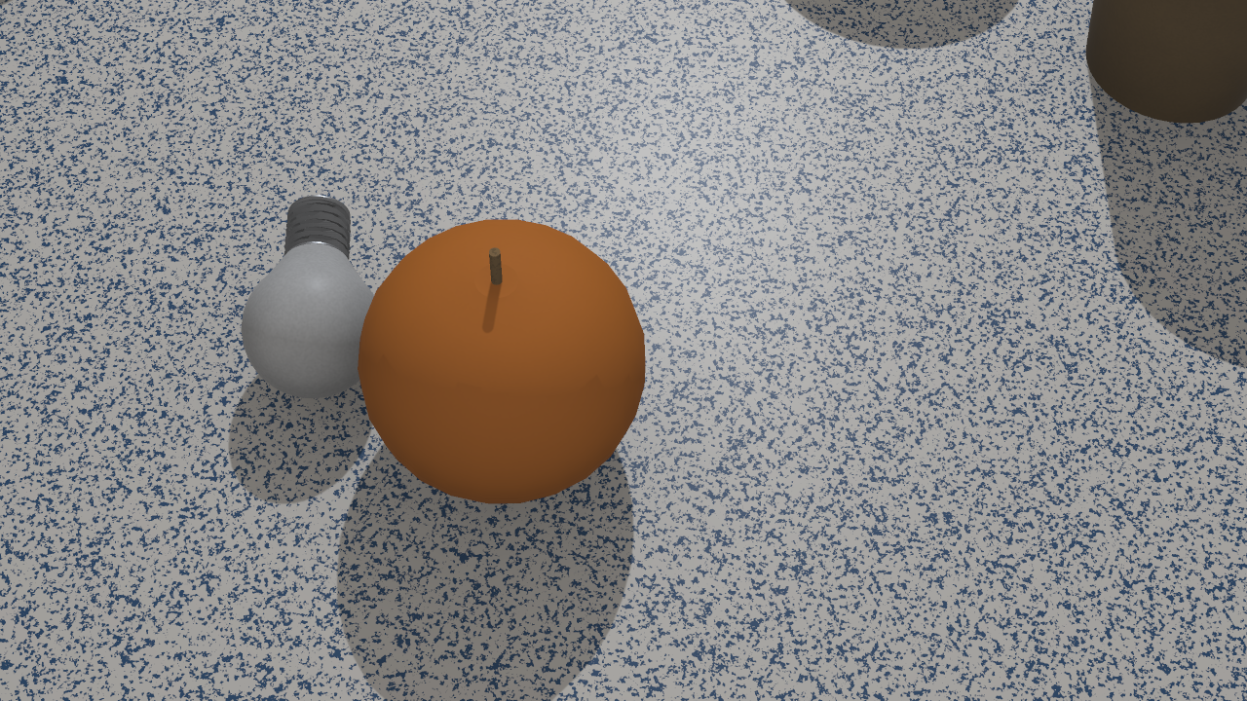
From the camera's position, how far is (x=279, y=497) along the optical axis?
1.348 feet

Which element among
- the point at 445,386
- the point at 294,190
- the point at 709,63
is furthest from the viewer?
the point at 709,63

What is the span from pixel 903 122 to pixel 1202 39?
0.09 metres

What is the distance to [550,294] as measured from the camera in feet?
1.22

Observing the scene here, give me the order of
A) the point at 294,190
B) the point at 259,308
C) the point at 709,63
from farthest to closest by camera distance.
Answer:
the point at 709,63, the point at 294,190, the point at 259,308

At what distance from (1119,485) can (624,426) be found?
12.8cm

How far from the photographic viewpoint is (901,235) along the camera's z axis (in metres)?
0.46

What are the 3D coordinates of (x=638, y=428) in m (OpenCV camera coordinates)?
(0.004, 0.020, 0.424)

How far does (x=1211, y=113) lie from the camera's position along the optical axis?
0.49 m

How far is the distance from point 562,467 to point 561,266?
1.81 inches

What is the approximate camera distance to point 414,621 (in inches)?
15.42

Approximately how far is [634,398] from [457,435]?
0.04 m

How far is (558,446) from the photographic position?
1.223 ft

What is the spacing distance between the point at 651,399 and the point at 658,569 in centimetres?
4.9

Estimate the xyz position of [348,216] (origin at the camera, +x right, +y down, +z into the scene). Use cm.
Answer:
(-7.3, -3.5, 43.8)

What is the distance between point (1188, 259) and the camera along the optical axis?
45.9cm

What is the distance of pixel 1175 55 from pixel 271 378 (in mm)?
263

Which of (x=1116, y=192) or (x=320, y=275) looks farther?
(x=1116, y=192)

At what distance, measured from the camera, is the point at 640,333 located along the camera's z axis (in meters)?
0.39

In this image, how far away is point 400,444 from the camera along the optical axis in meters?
0.38

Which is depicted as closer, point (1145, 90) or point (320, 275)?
point (320, 275)

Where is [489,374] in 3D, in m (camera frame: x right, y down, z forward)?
(-0.029, 0.005, 0.364)
